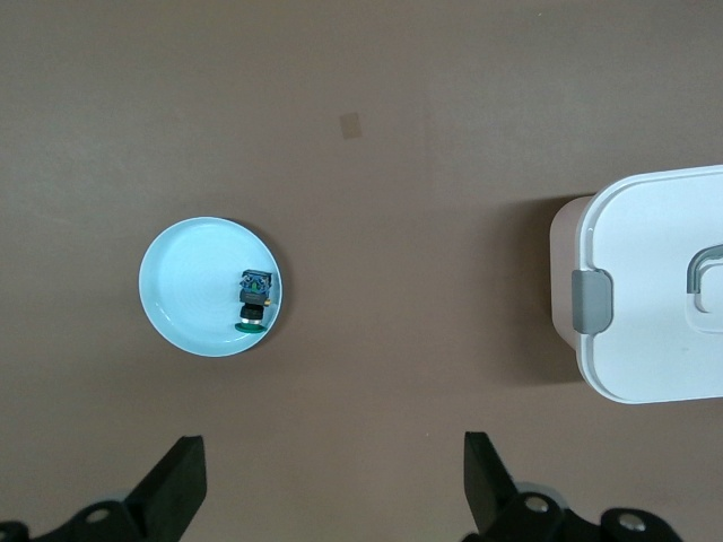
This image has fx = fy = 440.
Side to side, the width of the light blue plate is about 18.5 centimeters.
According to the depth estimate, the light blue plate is 57.7 centimeters from the camera.
